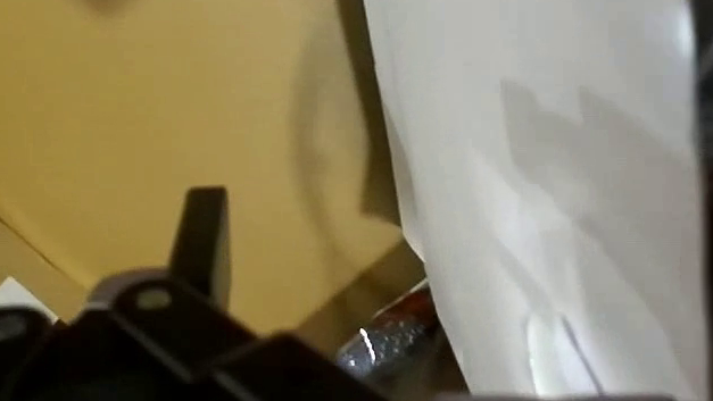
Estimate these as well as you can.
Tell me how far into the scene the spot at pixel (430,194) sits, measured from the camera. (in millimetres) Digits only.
329
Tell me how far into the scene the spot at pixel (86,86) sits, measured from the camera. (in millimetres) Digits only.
455
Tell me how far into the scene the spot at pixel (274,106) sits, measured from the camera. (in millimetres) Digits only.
442
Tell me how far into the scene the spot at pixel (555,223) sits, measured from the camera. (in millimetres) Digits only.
169
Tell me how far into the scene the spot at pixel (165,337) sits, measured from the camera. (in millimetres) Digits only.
107
